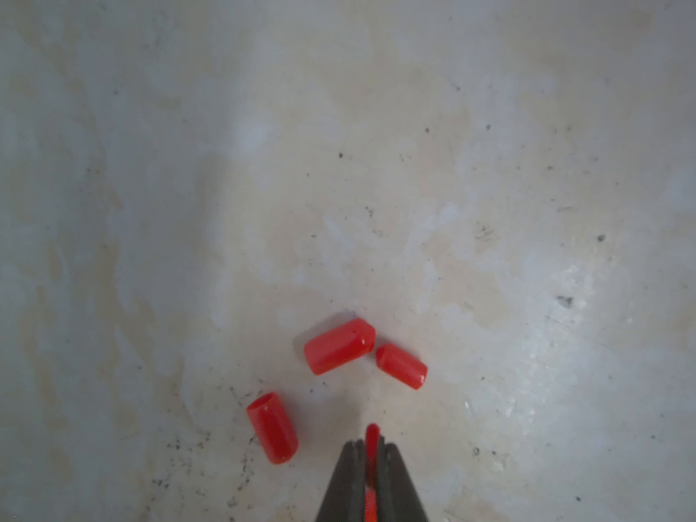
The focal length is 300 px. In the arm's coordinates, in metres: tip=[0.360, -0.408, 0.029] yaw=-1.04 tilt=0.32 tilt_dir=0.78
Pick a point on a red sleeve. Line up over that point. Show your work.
Red sleeve: at (371, 433)
Where the gripper would land: (358, 446)
Error right in the image ≈ 0.004 m
Error up in the image ≈ -0.001 m
Image right, in the arm's axes = (cos(yaw), sin(yaw)) = (cos(-1.04), sin(-1.04)) = (0.506, -0.862)
Image up, in the arm's axes = (-sin(yaw), cos(yaw)) = (0.862, 0.506)
Move = error right × image right + error up × image up = 0.004 × (0.506, -0.862) + (-0.001) × (0.862, 0.506) = (0.001, -0.004) m
New position = tip + move = (0.360, -0.408) + (0.001, -0.004) = (0.361, -0.412) m
Distance to move = √(0.001² + (-0.004)²) = 0.004 m
Lined up to begin with (within 0.02 m)? 0.004 < 0.02, so yes
